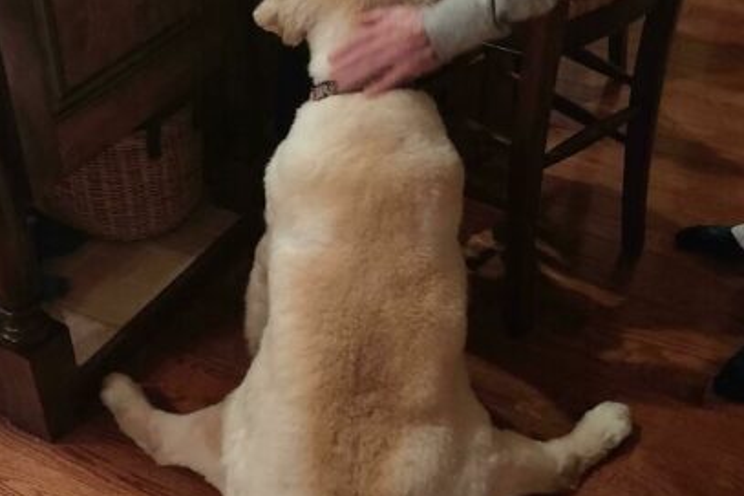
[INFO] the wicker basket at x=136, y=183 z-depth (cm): 222
